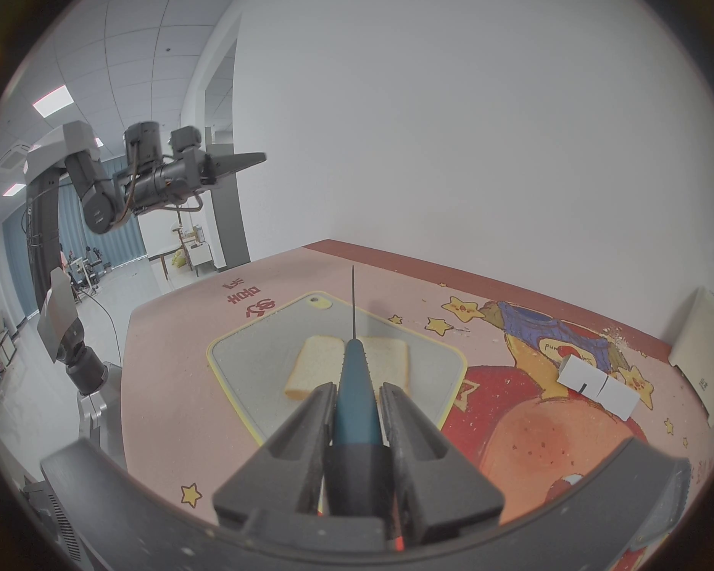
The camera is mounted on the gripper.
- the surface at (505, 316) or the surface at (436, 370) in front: The surface at (436, 370).
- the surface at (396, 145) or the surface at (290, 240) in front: The surface at (396, 145).
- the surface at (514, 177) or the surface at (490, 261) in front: The surface at (514, 177).
